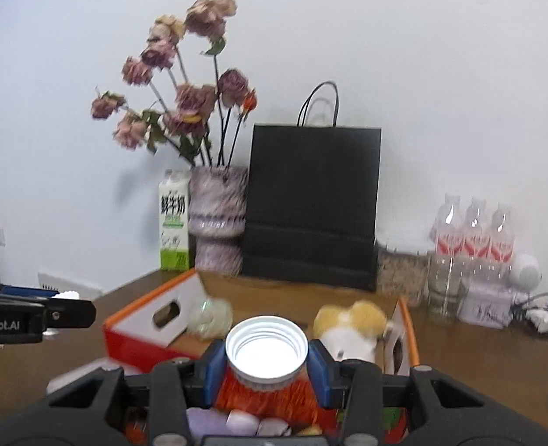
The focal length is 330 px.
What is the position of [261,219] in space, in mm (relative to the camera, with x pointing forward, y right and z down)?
(646, -25, -8)

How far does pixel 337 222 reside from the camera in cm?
59.7

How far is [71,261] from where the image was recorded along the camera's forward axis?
102.2 cm

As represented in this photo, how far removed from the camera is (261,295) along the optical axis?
502 millimetres

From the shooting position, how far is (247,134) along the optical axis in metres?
0.743

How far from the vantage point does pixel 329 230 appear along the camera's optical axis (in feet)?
1.981

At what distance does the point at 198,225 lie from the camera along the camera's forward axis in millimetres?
677

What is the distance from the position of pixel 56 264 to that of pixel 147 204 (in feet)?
1.842

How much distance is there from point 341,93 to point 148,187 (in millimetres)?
561

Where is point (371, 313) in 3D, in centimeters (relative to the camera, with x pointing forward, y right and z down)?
(41.4, 13.3, 11.9)

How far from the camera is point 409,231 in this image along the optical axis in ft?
2.174

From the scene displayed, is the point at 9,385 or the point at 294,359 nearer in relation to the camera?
the point at 294,359

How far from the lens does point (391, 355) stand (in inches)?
14.53

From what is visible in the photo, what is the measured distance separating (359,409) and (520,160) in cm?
73.8

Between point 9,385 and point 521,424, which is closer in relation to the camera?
point 521,424

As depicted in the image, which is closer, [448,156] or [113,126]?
[448,156]

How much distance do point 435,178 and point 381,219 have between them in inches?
5.98

